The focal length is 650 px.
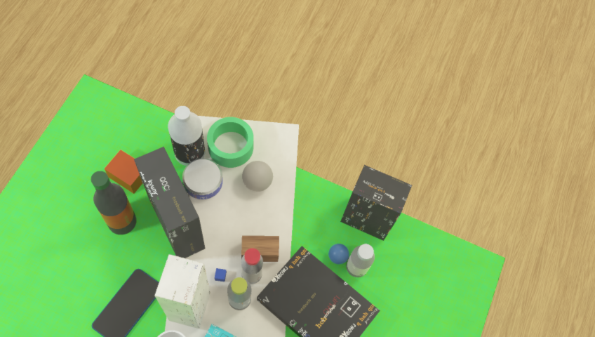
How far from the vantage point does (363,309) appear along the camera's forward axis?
1.294 metres

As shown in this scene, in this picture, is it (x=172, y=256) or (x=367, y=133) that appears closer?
(x=172, y=256)

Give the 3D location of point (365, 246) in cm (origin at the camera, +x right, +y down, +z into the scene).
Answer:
(13.2, 15.1, 126.2)

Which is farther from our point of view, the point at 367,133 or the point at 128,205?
the point at 367,133

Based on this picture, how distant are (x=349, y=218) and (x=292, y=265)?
15.6 centimetres

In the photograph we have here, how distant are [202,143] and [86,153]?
265mm

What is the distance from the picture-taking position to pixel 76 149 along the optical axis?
142.1 cm

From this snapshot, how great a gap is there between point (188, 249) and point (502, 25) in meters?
2.015

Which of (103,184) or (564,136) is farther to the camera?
(564,136)

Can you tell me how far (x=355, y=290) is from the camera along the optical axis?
130.8 centimetres

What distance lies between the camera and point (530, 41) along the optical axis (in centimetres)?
277.3

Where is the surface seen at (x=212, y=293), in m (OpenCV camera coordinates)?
(-0.173, 0.253, 1.314)

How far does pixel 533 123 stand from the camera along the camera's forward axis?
2609 millimetres

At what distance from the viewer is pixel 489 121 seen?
102.23 inches

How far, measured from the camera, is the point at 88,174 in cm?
139.9

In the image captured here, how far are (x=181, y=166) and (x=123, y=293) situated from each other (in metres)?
0.298

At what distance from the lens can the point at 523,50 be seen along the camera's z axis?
275.1cm
